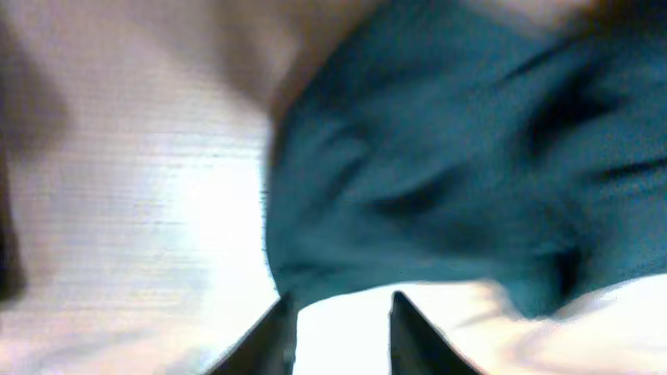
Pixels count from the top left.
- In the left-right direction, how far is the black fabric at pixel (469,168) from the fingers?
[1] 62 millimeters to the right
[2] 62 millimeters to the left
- 1
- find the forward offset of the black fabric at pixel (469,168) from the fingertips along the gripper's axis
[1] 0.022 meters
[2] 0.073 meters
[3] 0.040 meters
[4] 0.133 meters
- 2
